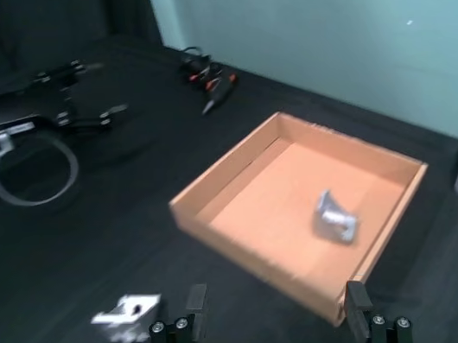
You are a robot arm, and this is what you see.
**Question:** Grasp planning: width of the tan cardboard box at (233, 183)?
A) 8.0 inches B) 5.4 inches
**Answer:** A

**Question:** What distance is the tan cardboard box at (233, 183) from the camera at?
A) 7.8 inches B) 36.2 inches C) 16.8 inches D) 3.6 inches
**Answer:** C

